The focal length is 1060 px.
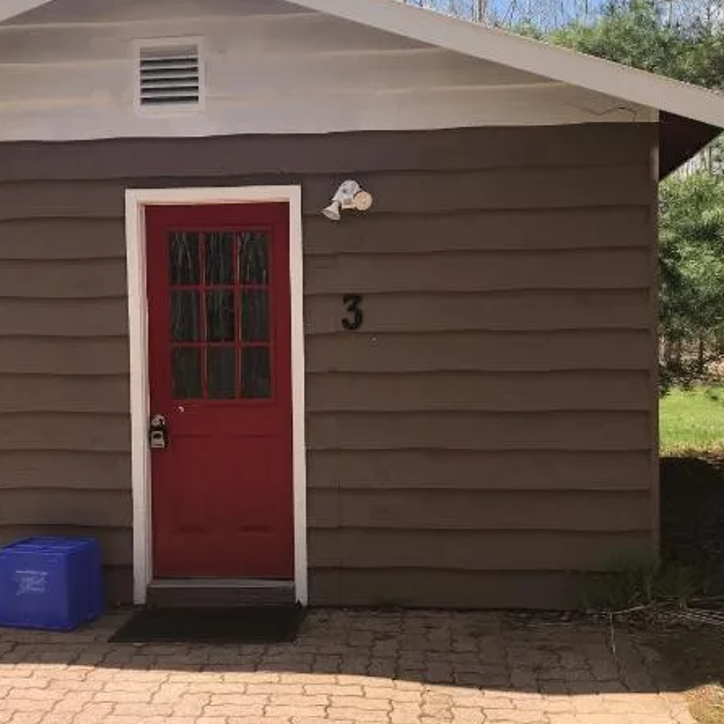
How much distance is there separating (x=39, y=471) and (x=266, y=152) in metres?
1.99

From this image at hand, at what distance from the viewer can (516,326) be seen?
522 centimetres

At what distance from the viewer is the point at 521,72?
16.9 ft

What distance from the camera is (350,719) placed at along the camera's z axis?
3892mm

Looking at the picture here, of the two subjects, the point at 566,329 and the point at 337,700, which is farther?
the point at 566,329

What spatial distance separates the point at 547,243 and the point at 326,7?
1520 mm

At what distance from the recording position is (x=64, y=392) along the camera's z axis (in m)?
5.40

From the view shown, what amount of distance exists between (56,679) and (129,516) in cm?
115

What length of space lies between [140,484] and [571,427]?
7.13 feet

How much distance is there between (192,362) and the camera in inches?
214

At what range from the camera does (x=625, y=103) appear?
5115 millimetres

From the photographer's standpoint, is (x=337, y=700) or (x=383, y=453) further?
(x=383, y=453)

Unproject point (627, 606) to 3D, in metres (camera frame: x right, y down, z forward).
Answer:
(1.28, 1.18, 5.12)

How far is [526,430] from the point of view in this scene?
206 inches

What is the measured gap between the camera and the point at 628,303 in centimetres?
517

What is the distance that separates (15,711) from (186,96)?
2983 millimetres

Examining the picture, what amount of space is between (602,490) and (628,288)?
3.25 feet

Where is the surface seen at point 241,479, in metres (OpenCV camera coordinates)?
(-0.62, 0.60, 5.42)

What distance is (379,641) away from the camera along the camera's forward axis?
4.79 m

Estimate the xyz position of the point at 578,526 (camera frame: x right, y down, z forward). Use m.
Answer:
(1.06, 0.81, 5.22)
